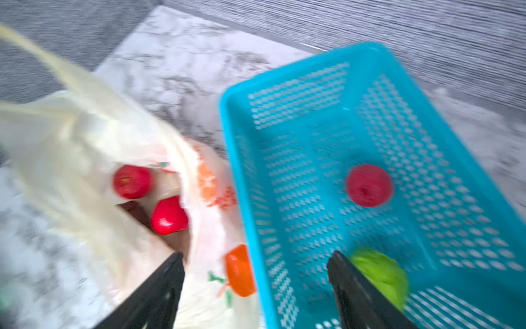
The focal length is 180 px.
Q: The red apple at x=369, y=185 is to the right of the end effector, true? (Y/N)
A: Y
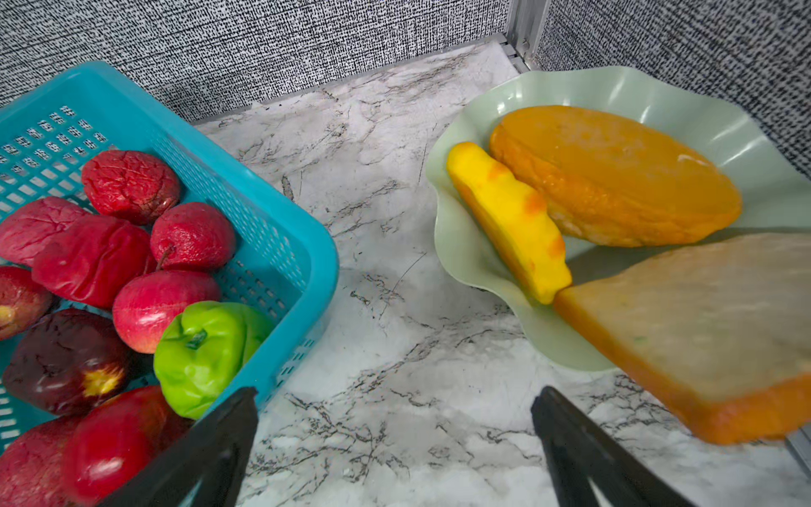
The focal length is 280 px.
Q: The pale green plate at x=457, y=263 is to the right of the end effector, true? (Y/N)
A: Y
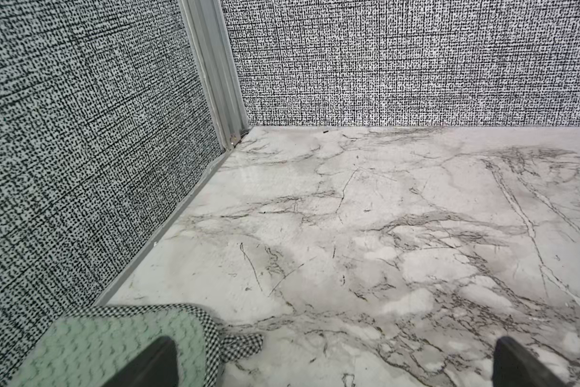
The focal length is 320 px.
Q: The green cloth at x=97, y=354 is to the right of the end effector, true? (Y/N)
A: N
